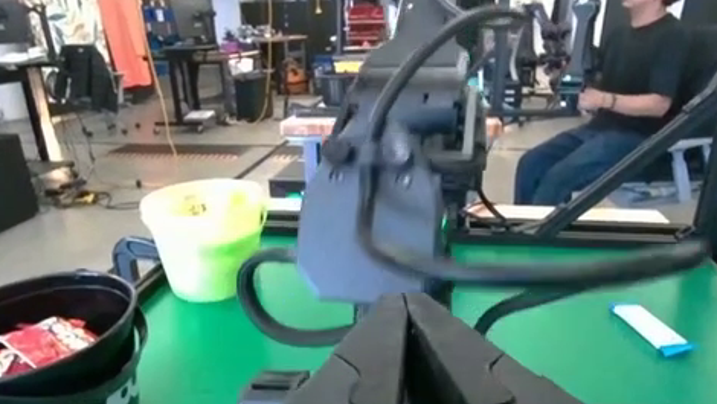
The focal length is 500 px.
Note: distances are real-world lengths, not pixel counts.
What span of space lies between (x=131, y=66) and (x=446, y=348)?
5.557m

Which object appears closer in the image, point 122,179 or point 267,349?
point 267,349

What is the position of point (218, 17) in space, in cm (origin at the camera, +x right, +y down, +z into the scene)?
(-150.4, -198.5, 544.2)

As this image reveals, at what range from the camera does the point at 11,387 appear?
29.1 cm

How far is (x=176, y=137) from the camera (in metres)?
5.325

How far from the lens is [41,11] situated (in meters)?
3.931

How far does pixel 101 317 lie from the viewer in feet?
1.352

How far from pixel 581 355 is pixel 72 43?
5.225 meters

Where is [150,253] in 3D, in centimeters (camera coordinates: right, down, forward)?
(-28.1, 7.1, 66.4)

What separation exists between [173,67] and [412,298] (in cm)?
570.0

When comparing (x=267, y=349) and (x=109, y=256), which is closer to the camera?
(x=267, y=349)

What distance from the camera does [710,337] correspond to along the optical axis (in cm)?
49.1

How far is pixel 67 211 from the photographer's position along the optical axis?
3554mm

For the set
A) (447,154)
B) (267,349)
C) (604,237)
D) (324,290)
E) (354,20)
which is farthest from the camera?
(354,20)

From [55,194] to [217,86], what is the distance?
251.1 centimetres

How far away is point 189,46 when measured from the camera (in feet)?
17.075

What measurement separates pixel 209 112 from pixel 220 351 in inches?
214.72

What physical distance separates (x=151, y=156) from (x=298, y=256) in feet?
16.414

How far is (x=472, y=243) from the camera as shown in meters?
0.725

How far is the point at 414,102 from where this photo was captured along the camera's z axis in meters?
0.269

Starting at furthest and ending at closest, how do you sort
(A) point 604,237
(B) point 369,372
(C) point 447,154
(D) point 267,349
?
(A) point 604,237
(D) point 267,349
(C) point 447,154
(B) point 369,372

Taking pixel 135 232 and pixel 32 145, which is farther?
pixel 32 145

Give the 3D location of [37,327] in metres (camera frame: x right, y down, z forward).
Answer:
(-0.233, 0.091, 0.352)
